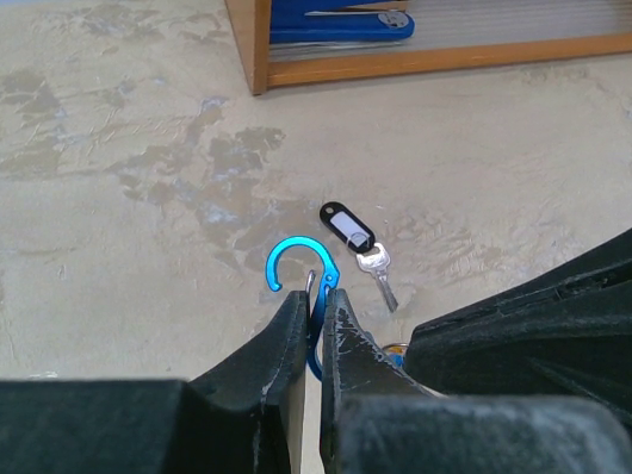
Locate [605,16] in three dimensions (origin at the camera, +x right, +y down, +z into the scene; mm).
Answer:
(331, -253, 499)

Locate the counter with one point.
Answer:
[100,172]

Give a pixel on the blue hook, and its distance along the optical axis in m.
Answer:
(296, 267), 0.329 m

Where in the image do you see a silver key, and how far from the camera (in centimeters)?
(378, 274), 33.3 centimeters

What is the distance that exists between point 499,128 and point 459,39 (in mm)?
108

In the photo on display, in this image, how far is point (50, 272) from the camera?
0.31m

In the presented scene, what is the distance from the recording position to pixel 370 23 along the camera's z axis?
1.349 ft

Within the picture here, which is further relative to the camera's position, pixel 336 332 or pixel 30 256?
pixel 30 256

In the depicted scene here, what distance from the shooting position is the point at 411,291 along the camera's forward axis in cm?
33.3

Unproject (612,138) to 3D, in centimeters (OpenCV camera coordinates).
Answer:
(28.4, -9.4, 42.3)

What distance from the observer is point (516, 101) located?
1.396ft

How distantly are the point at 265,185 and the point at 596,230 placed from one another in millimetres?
279

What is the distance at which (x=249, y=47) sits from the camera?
346 millimetres

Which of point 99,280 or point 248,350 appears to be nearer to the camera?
point 248,350

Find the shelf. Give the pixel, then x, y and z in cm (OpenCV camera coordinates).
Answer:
[251, 29], at (-4.6, -14.7, 32.6)

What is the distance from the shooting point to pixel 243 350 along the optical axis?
0.311 ft

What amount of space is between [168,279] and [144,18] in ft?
0.80

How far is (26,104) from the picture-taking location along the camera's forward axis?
355 mm

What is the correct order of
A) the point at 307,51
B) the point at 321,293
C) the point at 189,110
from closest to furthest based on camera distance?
the point at 321,293 → the point at 189,110 → the point at 307,51

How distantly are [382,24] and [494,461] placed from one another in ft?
1.44

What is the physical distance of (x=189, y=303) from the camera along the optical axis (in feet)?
1.01
